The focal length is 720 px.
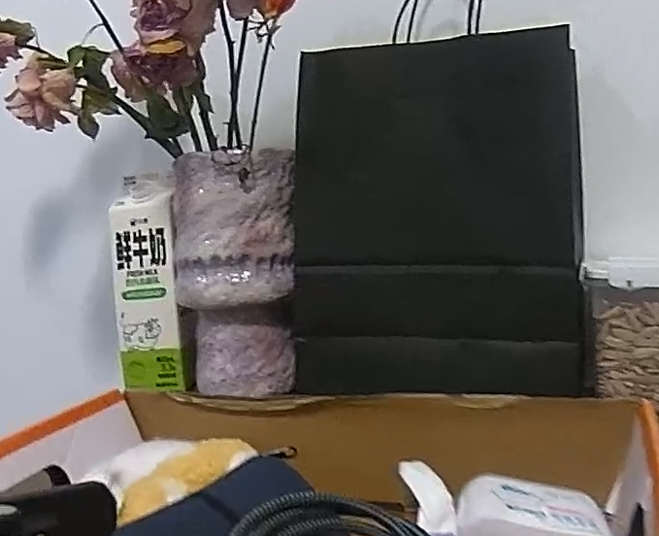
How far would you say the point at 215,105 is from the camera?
68.7cm

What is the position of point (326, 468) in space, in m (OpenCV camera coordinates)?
(-0.003, 0.117, 0.416)

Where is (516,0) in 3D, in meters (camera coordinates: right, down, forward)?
(0.173, -0.274, 0.675)

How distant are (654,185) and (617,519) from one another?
0.405 meters

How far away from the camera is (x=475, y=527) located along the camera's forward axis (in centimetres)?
24.2

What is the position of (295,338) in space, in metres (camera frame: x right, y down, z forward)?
(-0.032, 0.064, 0.667)

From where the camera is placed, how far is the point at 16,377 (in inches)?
38.89

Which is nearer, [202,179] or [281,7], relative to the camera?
[281,7]

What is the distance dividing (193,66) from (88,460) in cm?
36.1

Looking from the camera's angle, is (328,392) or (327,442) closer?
(327,442)

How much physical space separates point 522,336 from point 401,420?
0.222 meters

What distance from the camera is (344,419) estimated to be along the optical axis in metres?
0.409

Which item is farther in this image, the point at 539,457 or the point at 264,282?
the point at 264,282

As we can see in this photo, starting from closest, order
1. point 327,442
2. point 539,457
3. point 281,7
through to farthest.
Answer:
point 539,457 → point 327,442 → point 281,7

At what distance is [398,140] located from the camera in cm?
62.3

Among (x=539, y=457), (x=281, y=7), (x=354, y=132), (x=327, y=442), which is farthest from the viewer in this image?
(x=354, y=132)

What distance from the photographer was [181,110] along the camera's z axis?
683 millimetres

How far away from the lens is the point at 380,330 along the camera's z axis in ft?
2.079

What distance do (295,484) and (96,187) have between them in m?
0.663

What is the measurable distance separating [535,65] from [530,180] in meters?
0.097

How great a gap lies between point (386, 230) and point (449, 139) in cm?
9.6

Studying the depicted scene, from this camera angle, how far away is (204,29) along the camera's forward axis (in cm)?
61.4

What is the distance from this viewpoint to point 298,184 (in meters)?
0.660
